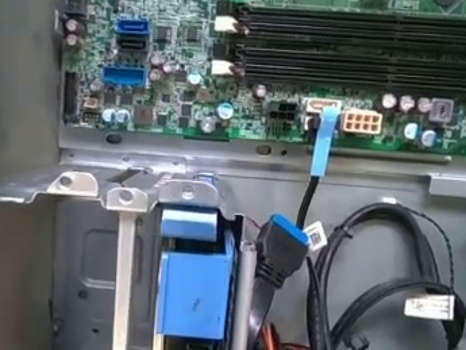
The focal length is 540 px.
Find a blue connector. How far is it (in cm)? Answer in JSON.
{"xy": [115, 75], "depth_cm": 29.0}
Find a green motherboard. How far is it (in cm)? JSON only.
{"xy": [218, 26], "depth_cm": 26.8}
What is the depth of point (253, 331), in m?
0.229
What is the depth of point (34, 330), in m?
0.284
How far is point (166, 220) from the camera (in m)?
0.157
